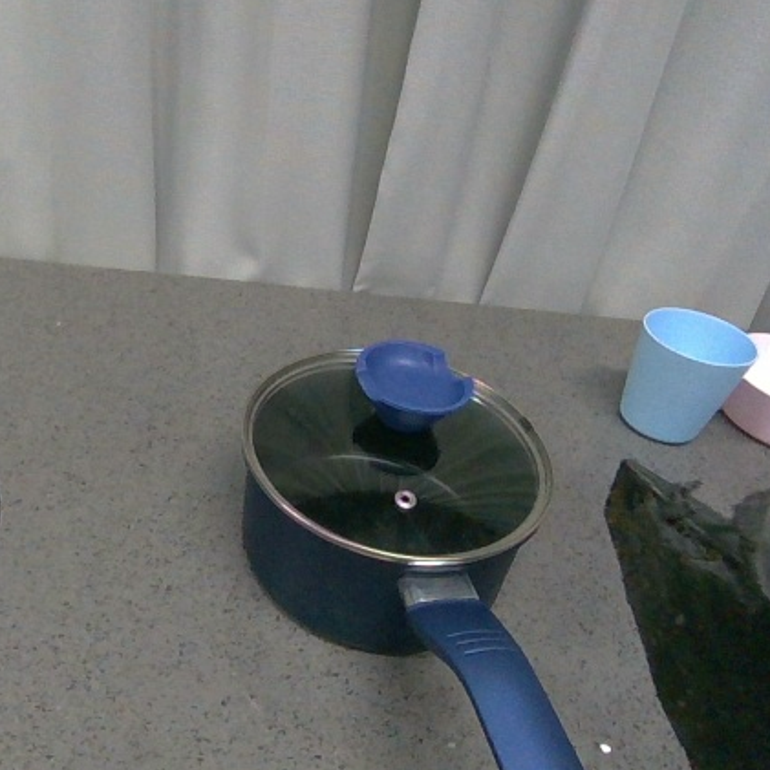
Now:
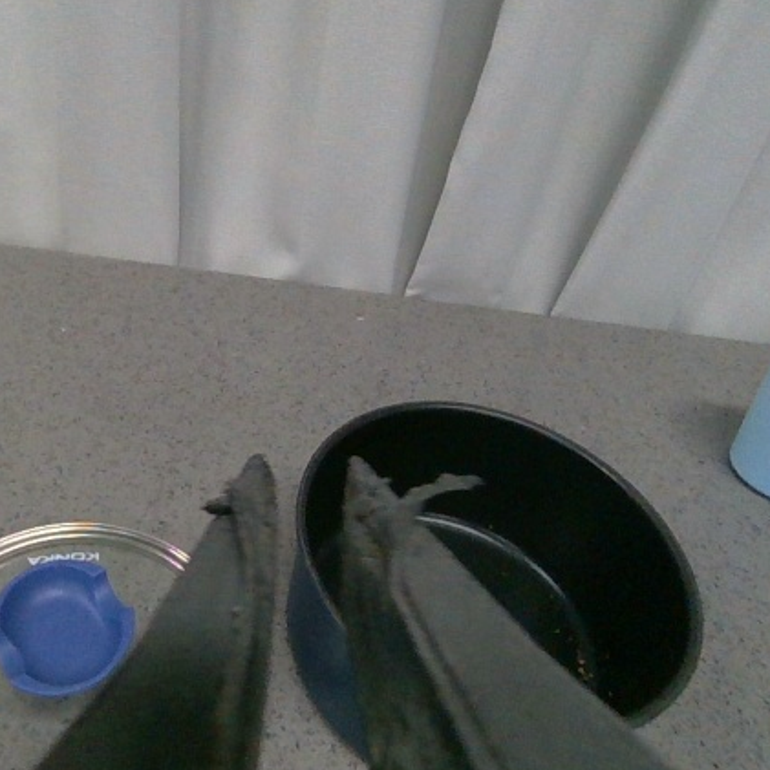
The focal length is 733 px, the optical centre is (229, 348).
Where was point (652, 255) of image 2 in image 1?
[557, 247]
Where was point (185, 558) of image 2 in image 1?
[162, 492]
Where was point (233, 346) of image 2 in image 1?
[203, 333]
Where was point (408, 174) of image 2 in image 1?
[347, 185]
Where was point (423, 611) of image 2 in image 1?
on the gripper
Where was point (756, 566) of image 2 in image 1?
hidden
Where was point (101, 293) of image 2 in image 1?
[90, 294]
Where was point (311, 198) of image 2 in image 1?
[267, 208]
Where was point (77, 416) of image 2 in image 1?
[71, 388]
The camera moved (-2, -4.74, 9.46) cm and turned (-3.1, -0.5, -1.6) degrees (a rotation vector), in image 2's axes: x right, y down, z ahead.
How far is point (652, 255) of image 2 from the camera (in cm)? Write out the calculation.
In image 1: (557, 247)
Lens distortion: small
With the camera's turn undone = (557, 247) rotated by (3.1, 0.5, 1.6) degrees = (571, 215)
Disparity in x = 571 - 652 = -81 px
Pixels from centre = 571 - 229 = 342 px
Depth = (focal length * move right - pixels from centre * move ahead) / disparity = (733 * (-2) - 342 * 9.46) / (-81) = (-1466 - 3235.32) / (-81) = -4701.32 / (-81) = 58.0 cm
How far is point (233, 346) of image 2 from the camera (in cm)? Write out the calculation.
In image 1: (203, 333)
Lens distortion: small
With the camera's turn undone = (203, 333) rotated by (3.1, 0.5, 1.6) degrees = (210, 293)
Disparity in y = 293 - 346 = -53 px
Pixels from centre = 293 - 348 = -55 px
Depth = (focal length * move down - pixels from centre * move ahead) / disparity = (733 * (-4.74) - (-55) * 9.46) / (-53) = (-3474.42 - (-520.3)) / (-53) = -2954.12 / (-53) = 55.7 cm
